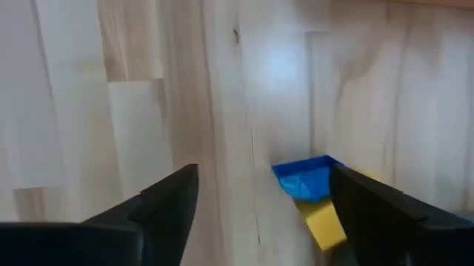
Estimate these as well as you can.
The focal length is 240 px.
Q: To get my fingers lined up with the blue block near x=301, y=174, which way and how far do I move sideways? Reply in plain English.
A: Close to 3.2 centimeters to the right.
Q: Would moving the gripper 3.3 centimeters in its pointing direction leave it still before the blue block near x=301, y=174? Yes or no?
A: yes
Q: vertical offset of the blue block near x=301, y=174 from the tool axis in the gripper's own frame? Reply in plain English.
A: Shift 2.9 centimeters down.
